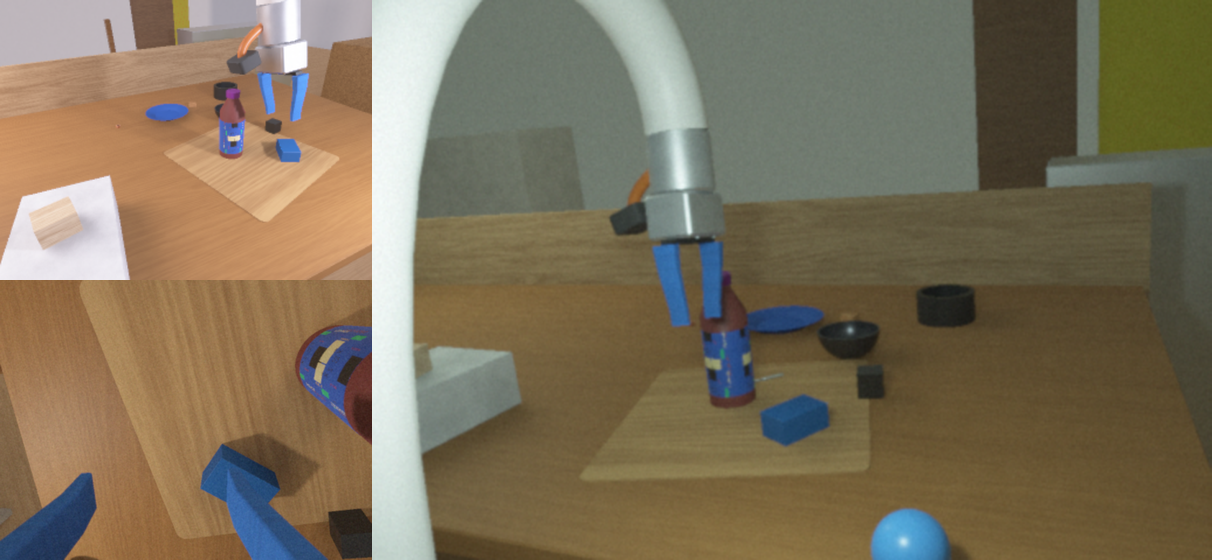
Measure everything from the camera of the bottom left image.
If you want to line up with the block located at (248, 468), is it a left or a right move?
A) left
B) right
B
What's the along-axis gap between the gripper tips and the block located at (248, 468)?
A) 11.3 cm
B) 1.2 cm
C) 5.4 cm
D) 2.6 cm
A
